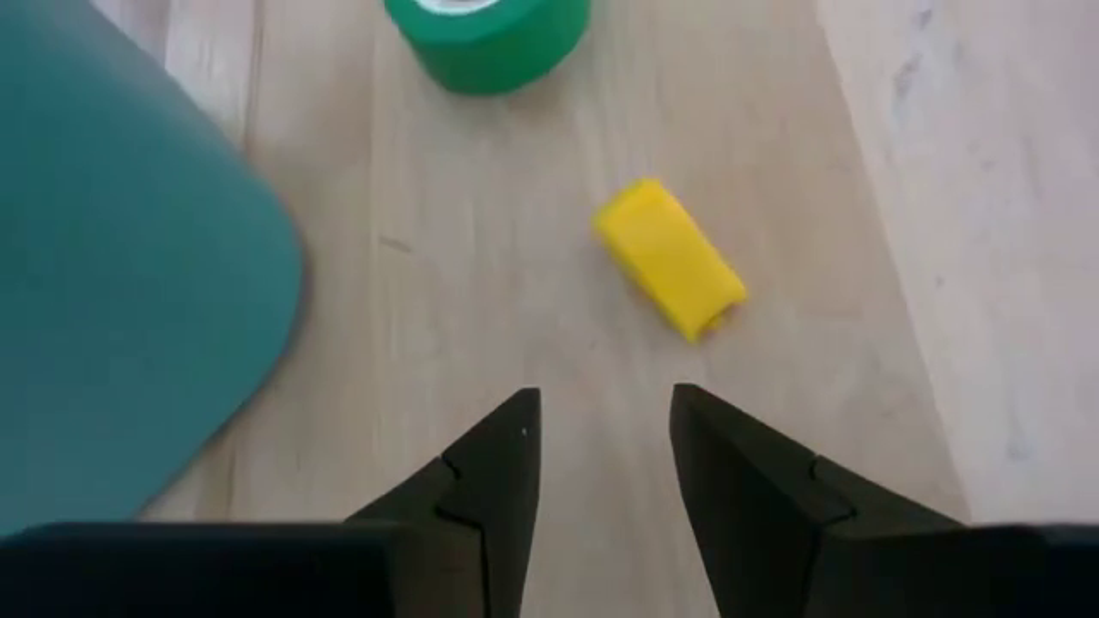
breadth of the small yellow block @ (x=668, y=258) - 19 millimeters
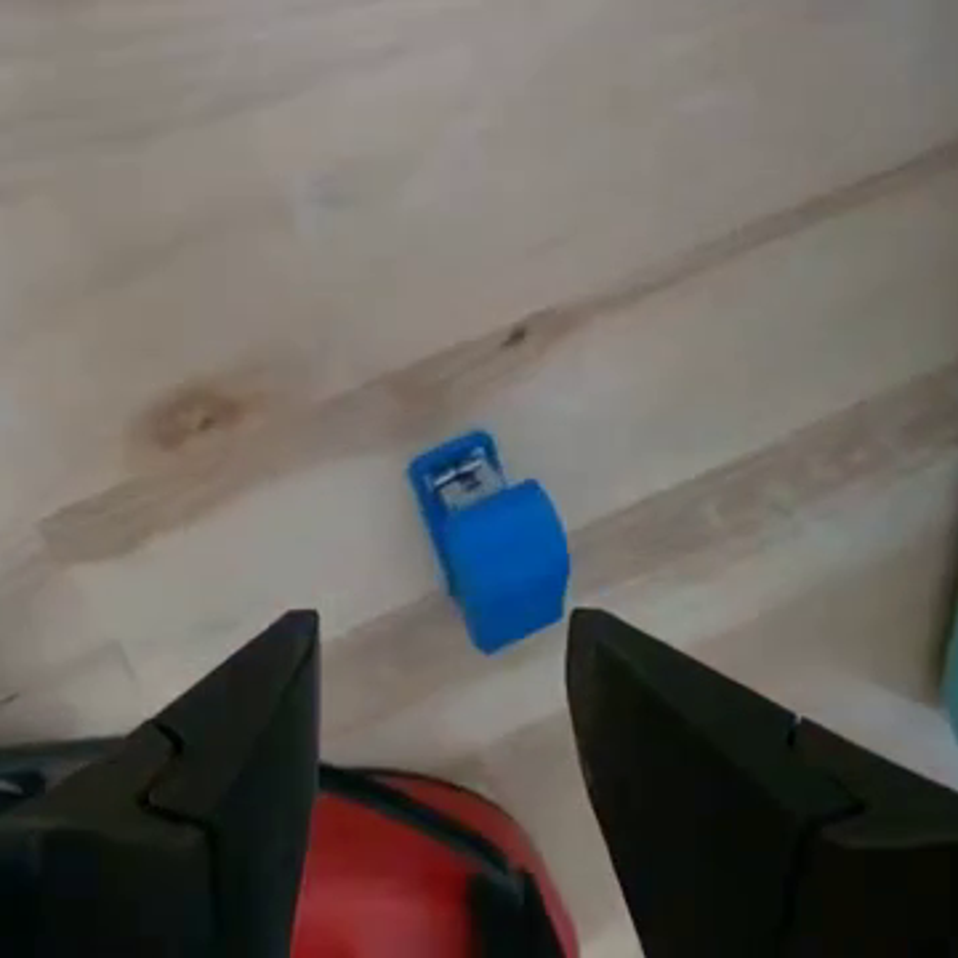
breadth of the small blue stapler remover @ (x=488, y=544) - 21 millimeters
